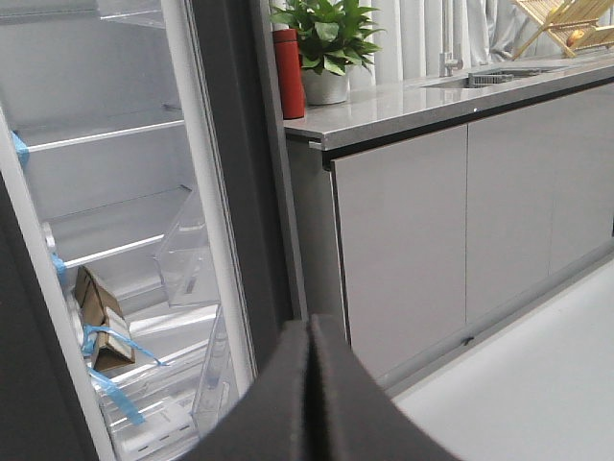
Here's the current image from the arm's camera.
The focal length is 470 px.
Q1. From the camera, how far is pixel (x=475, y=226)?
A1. roughly 1.58 m

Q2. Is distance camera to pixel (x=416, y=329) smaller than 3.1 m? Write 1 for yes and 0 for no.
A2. 1

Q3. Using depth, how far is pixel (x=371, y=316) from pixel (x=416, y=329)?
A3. roughly 0.22 m

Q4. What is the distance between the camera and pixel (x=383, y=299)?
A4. roughly 1.36 m

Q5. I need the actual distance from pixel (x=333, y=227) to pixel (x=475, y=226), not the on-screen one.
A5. roughly 0.61 m

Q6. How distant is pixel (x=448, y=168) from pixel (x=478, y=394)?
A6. roughly 0.65 m

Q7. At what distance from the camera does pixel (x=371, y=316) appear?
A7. roughly 1.35 m

